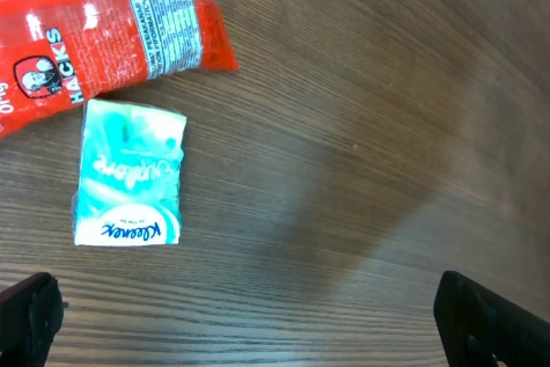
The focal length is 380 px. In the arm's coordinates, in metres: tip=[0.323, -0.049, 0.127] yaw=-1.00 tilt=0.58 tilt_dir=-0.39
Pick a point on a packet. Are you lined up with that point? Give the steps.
Packet: pixel (125, 203)
Going straight down, the gripper lands at: (143, 197)
Offset right in the picture ~ -0.008 m
Offset up in the picture ~ -0.002 m
Picture right, in the arm's axes = (cos(yaw), sin(yaw)) = (cos(-1.00), sin(-1.00)) = (0.540, -0.841)
Picture up, in the arm's axes = (-sin(yaw), cos(yaw)) = (0.841, 0.540)
Move = offset right * picture right + offset up * picture up = -0.008 * (0.540, -0.841) + (-0.002) * (0.841, 0.540) = (-0.006, 0.006) m
Target = tip + move = (0.323, -0.049) + (-0.006, 0.006) = (0.317, -0.043) m
Distance to move = sqrt((-0.006)**2 + 0.006**2) = 0.008 m
Lined up (within 0.02 m)? 0.008 < 0.02, so yes
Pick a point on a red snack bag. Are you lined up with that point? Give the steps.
Red snack bag: pixel (60, 24)
Going straight down, the gripper lands at: (143, 197)
Offset right in the picture ~ -0.034 m
Offset up in the picture ~ 0.080 m
Picture right, in the arm's axes = (cos(yaw), sin(yaw)) = (cos(-1.00), sin(-1.00)) = (0.540, -0.841)
Picture up, in the arm's axes = (-sin(yaw), cos(yaw)) = (0.841, 0.540)
Move = offset right * picture right + offset up * picture up = -0.034 * (0.540, -0.841) + 0.080 * (0.841, 0.540) = (0.049, 0.072) m
Target = tip + move = (0.323, -0.049) + (0.049, 0.072) = (0.372, 0.023) m
Distance to move = sqrt(0.049**2 + 0.072**2) = 0.087 m
Lined up (within 0.02 m)? 0.087 >= 0.02, so no
